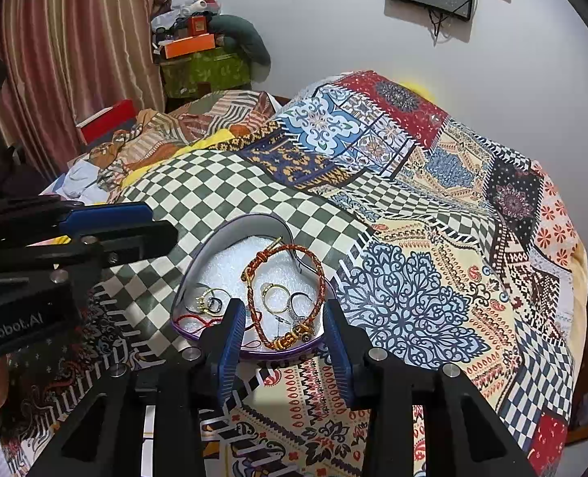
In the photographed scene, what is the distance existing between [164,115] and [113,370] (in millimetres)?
972

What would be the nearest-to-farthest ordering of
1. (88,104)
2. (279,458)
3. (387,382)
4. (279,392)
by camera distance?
(387,382) < (279,458) < (279,392) < (88,104)

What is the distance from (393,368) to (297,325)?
0.264 feet

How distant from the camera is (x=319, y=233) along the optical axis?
0.664 feet

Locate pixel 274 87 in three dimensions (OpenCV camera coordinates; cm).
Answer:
(-11.5, -100.5, 144.3)

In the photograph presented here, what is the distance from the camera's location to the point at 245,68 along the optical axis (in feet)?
4.41

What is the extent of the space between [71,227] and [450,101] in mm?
1371

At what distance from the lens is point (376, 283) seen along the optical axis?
0.18 m

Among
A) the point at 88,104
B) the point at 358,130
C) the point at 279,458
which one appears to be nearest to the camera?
the point at 279,458

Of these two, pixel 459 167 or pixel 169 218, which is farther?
pixel 459 167

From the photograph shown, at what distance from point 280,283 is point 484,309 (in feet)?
0.57

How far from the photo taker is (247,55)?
49.58 inches

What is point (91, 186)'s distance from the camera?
1.721ft

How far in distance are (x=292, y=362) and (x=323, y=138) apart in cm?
33.3

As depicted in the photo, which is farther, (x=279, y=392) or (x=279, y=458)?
(x=279, y=392)

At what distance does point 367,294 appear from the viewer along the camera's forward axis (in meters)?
0.18

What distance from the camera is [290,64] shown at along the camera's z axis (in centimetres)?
126.4

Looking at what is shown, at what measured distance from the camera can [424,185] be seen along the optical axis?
1.197ft

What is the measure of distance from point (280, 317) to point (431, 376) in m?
0.10

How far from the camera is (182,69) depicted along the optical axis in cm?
112.3

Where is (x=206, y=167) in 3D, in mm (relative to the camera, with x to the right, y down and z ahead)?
(-89, -73, 239)

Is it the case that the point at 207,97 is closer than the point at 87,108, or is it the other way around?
the point at 207,97

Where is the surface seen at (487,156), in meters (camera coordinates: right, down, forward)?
(0.449, -0.191, 0.429)
